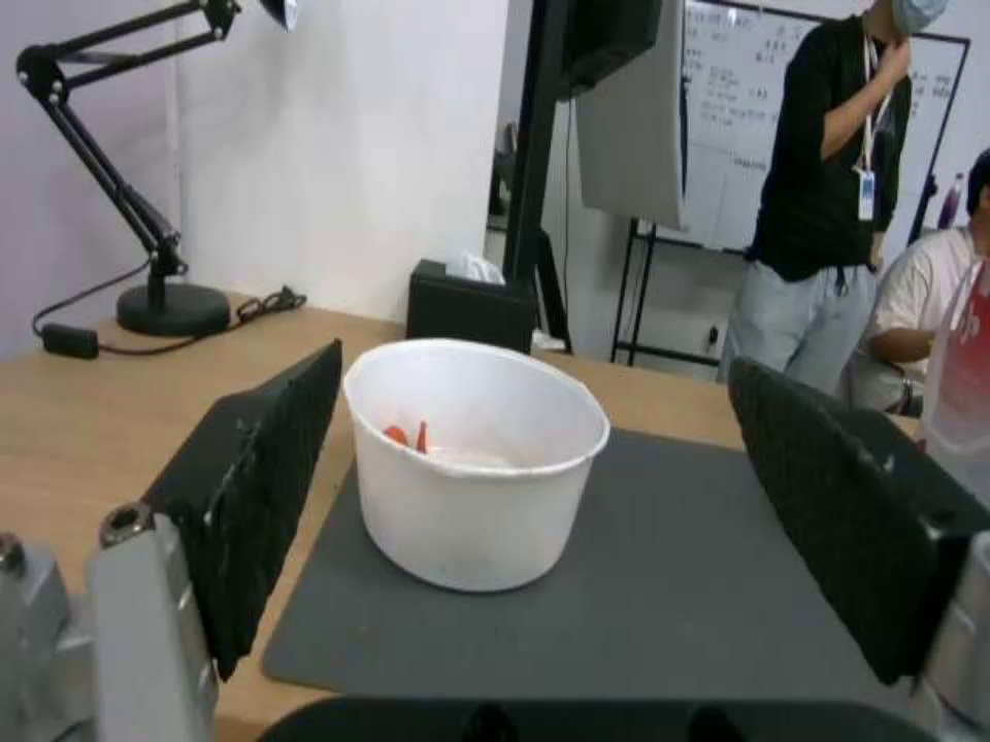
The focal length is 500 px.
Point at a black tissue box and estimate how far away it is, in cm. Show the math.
Pixel: (469, 307)
Endpoints: (408, 298), (535, 314)
Span in pixels = √((535 − 408)² + (314 − 298)²) = 128 px
Actual span ≈ 19.9 cm
Distance from the camera = focal length × actual span ÷ span in pixels = 500 × 19.9 ÷ 128 = 77.7 cm
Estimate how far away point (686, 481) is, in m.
0.587
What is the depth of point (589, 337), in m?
2.988
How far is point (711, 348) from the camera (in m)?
2.993
